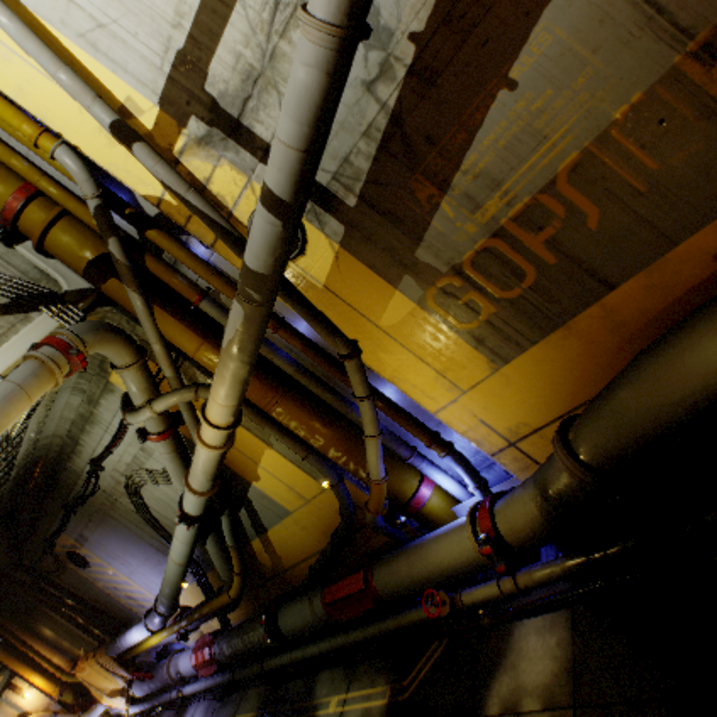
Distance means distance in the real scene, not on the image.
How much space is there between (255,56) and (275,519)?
8.75m

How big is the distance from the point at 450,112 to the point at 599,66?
133 cm

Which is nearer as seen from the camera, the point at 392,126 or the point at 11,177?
the point at 392,126

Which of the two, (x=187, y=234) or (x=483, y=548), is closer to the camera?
(x=483, y=548)

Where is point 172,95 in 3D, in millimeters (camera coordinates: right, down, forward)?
(-2270, -3193, 6128)

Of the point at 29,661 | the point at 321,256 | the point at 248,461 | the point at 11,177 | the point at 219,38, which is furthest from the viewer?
the point at 29,661

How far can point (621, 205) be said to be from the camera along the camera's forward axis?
575 centimetres

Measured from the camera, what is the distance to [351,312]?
7.47 m

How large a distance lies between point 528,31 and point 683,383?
138 inches

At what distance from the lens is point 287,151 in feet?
16.2

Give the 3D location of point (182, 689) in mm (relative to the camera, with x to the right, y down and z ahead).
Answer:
(-5016, 9168, 15244)

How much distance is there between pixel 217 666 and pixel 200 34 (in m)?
14.1

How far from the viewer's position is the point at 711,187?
17.9 feet

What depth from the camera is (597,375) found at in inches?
279

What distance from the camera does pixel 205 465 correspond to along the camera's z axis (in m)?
8.62

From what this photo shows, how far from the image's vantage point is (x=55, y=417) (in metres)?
11.2

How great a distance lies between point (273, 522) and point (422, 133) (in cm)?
851

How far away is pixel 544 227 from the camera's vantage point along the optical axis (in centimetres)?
607

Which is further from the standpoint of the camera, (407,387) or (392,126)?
(407,387)

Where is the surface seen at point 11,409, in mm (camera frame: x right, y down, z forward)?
(-4393, 635, 6367)

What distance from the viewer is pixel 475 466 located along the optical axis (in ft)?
30.7

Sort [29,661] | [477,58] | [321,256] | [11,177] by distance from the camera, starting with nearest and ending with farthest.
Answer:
[477,58], [321,256], [11,177], [29,661]

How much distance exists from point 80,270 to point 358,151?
4.92 metres
